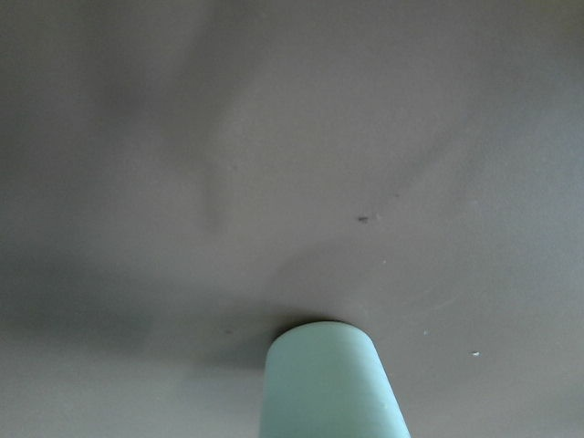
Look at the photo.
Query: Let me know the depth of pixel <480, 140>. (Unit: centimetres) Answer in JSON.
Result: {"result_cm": 15}
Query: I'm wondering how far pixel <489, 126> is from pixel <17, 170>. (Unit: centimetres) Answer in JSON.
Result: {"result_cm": 16}
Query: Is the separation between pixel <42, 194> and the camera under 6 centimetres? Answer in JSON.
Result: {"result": false}
